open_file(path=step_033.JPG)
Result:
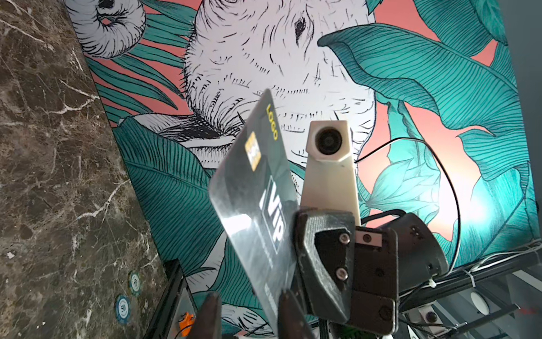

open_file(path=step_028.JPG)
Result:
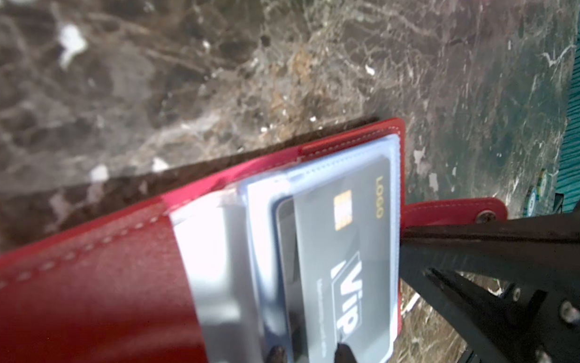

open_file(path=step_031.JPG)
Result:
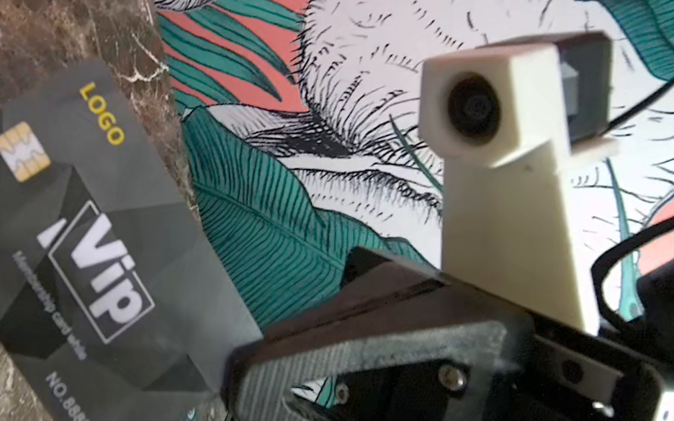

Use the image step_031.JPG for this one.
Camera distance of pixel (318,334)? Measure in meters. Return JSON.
{"result_m": 0.142}
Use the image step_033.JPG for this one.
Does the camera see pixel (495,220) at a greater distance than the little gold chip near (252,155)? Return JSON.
{"result": true}
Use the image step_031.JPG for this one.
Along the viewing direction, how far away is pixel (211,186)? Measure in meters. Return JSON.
{"result_m": 0.701}
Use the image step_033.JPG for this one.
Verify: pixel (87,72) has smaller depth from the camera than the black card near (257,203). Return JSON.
{"result": false}
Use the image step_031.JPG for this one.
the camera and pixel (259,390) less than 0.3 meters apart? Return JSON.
{"result": true}
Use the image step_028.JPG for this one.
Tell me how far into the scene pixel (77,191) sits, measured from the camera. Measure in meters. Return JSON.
{"result_m": 0.064}
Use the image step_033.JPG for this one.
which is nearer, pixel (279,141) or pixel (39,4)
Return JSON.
{"result": "pixel (279,141)"}
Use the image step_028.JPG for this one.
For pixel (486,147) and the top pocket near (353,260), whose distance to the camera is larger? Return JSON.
{"result": "pixel (486,147)"}
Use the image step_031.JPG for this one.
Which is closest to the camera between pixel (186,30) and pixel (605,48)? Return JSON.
{"result": "pixel (605,48)"}
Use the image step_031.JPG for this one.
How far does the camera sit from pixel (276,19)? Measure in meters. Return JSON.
{"result_m": 0.678}
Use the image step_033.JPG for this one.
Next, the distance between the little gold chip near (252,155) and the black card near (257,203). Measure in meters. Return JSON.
{"result_m": 0.017}
